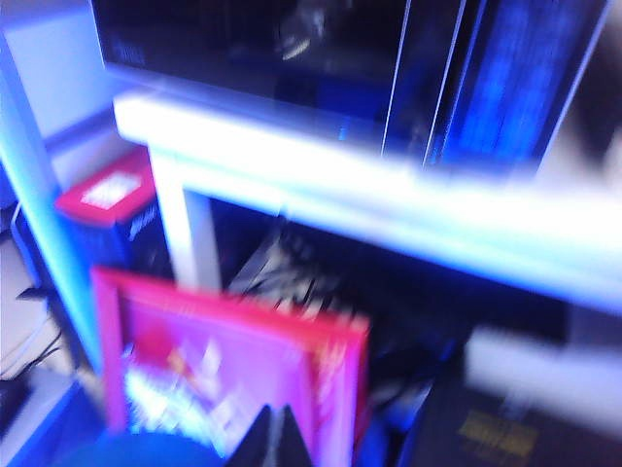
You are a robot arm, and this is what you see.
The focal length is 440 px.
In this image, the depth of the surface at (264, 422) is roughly 8.9cm.
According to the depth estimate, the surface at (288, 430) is 8.6cm from the camera.
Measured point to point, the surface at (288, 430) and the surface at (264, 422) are 0.5cm apart.
